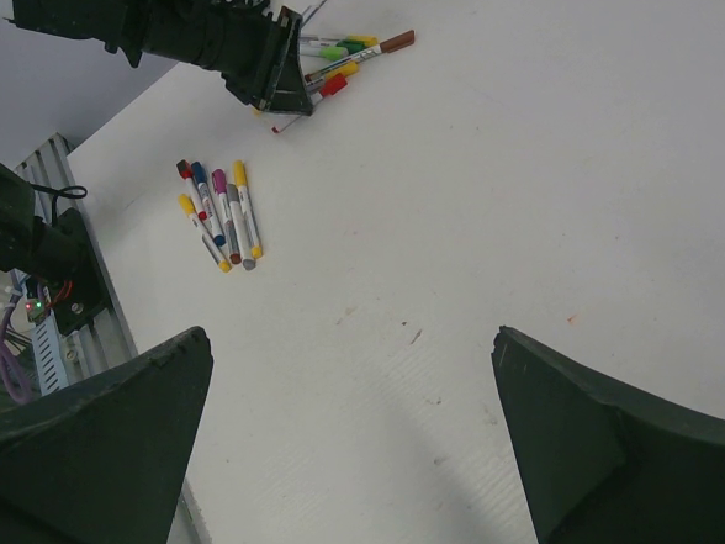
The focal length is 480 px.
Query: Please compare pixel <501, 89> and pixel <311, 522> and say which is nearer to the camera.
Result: pixel <311, 522>
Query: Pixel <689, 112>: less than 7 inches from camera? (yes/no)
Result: no
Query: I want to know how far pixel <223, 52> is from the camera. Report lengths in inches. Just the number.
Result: 17.6
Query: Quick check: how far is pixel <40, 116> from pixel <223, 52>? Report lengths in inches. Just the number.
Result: 19.5
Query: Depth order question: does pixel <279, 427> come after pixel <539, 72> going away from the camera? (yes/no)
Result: no
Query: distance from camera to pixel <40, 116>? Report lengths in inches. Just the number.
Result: 29.8
